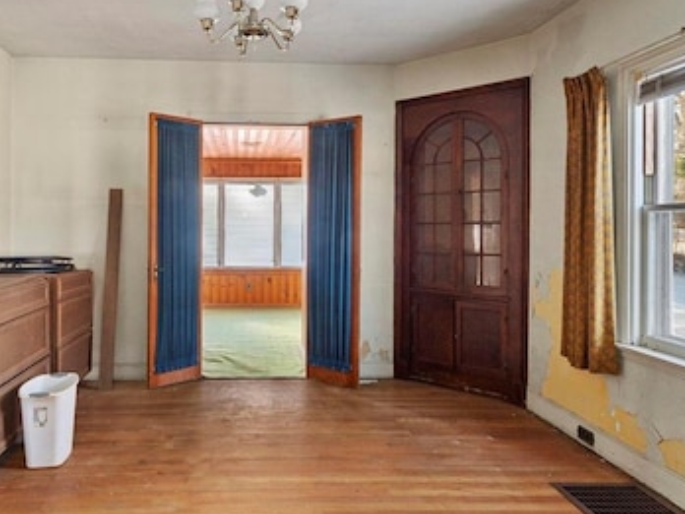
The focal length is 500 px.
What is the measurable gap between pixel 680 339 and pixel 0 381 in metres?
3.58

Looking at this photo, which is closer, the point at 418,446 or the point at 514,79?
the point at 418,446

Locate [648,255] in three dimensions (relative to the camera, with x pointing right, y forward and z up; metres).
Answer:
(1.62, 3.03, 0.03)

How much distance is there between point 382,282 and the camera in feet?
15.3

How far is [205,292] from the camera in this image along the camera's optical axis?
837 centimetres

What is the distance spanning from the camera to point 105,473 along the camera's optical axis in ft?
8.46

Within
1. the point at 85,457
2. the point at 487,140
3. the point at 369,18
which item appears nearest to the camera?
the point at 85,457

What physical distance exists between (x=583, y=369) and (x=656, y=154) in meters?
1.27

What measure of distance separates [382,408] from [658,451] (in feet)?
5.25

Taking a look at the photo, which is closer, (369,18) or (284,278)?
(369,18)

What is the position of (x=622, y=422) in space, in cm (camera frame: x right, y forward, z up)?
(150, 312, -89)

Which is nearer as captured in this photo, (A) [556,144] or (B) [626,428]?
(B) [626,428]

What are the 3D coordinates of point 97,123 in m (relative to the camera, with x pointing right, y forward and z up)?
(-2.16, 4.03, 1.17)

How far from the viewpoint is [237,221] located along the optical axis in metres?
8.76

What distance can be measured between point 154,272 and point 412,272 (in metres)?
2.23

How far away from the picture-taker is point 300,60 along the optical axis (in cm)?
429

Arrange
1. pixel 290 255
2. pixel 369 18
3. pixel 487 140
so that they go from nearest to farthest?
1. pixel 369 18
2. pixel 487 140
3. pixel 290 255

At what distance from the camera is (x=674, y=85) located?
2.80 meters

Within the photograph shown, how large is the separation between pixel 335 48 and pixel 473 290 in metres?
2.26

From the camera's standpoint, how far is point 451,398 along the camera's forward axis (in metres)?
4.15

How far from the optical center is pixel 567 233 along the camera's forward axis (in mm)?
3326

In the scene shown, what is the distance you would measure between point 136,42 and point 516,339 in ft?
12.2

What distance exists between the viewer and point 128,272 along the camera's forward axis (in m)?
4.19
